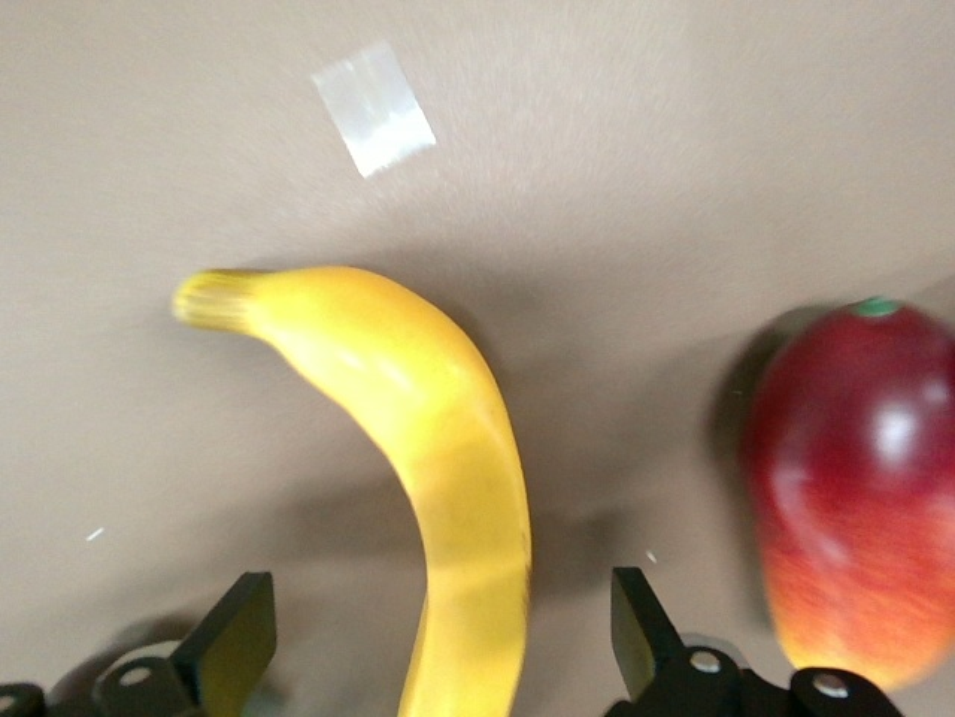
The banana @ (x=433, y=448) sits 42 mm from the gripper's fingertips.
